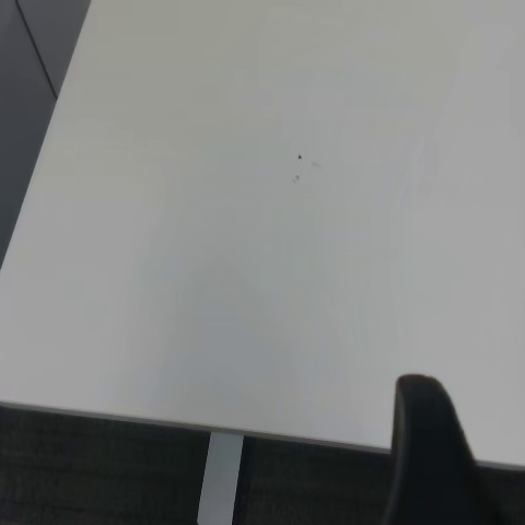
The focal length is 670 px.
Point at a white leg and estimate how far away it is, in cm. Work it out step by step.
Pixel: (219, 482)
Edges: (204, 477), (236, 482)
Size in the image = sqrt((236 - 204)^2 + (482 - 477)^2) = 32 px
Physical size ≈ 6.6 cm
Distance from the camera = focal length * physical size / size in the image = 670 * 6.6 / 32 = 138.2 cm
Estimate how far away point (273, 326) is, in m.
0.507
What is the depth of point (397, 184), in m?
0.560
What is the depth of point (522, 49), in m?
0.620
